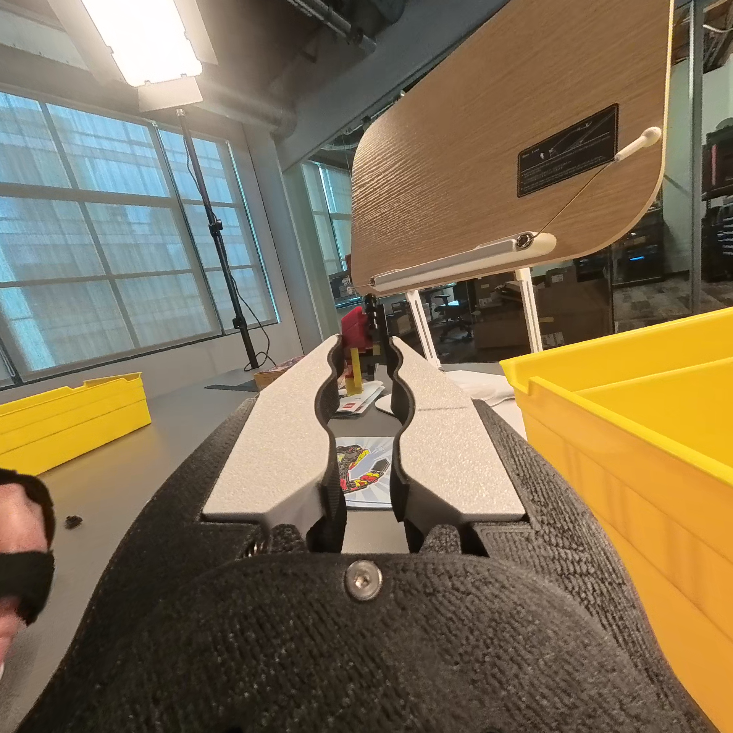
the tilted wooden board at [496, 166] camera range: 286 millimeters.
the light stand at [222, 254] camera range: 997 millimeters.
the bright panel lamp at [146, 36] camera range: 779 millimeters.
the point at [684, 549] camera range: 83 millimeters.
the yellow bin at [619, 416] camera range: 92 millimeters.
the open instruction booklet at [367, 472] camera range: 273 millimeters.
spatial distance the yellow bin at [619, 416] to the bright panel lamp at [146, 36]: 1264 millimeters.
